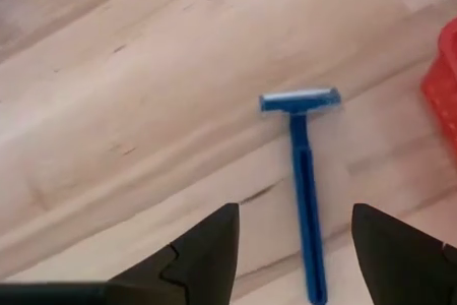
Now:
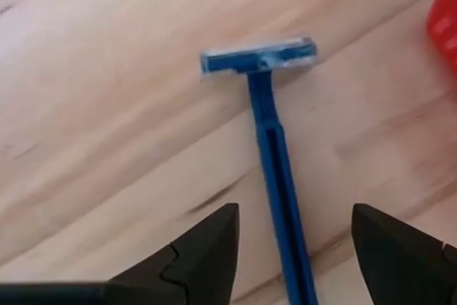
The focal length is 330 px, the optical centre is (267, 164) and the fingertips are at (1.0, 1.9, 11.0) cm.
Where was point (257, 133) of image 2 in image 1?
[293, 153]
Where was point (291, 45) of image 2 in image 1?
[323, 95]
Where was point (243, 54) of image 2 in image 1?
[288, 100]
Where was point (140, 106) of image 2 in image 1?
[209, 126]
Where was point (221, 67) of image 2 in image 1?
[274, 108]
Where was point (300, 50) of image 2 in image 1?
[328, 100]
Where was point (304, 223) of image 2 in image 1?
[321, 216]
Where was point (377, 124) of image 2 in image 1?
[380, 150]
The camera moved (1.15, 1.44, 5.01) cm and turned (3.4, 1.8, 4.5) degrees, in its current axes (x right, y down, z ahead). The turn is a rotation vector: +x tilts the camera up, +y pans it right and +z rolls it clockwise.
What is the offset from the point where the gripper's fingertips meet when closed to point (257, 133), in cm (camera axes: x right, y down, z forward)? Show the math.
Same point in image 1: (293, 153)
Lens distortion: small
Corrected for the turn = (293, 153) rotated by (-3.4, -1.8, -4.5) degrees = (282, 171)
Shift in y = 171 - 133 = 38 px
Pixels from centre = 171 - 164 = 7 px
Depth = (focal length * move down - pixels from centre * move ahead) / shift = (330 * 1.44 - 7 * 5.01) / 38 = (475.2 - 35.07) / 38 = 440.13 / 38 = 11.6 cm
Right of the camera = (x - centre x) * depth / focal length = (257 - 267) * 11.6 / 330 = -0.4 cm
Down from the camera = (y - centre y) * depth / focal length = (133 - 164) * 11.6 / 330 = -1.1 cm
From the fingertips = (right, down, depth) - fingertips = (-0.4, -1.1, 11.6) - (1.0, 1.9, 11.0) = (-1.4, -3.0, 0.6) cm
Between the fingers? no
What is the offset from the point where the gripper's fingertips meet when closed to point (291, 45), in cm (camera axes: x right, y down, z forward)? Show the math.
Same point in image 1: (323, 95)
Lens distortion: small
Corrected for the turn = (323, 95) rotated by (-3.4, -1.8, -4.5) degrees = (307, 112)
Shift in y = 112 - 45 = 67 px
Pixels from centre = 112 - 164 = -52 px
Depth = (focal length * move down - pixels from centre * move ahead) / shift = (330 * 1.44 - (-52) * 5.01) / 67 = (475.2 - (-260.52)) / 67 = 735.72 / 67 = 11.0 cm
Right of the camera = (x - centre x) * depth / focal length = (291 - 267) * 11.0 / 330 = 0.8 cm
Down from the camera = (y - centre y) * depth / focal length = (45 - 164) * 11.0 / 330 = -4.0 cm
From the fingertips = (right, down, depth) - fingertips = (0.8, -4.0, 11.0) - (1.0, 1.9, 11.0) = (-0.2, -5.9, 0.0) cm
Between the fingers? no
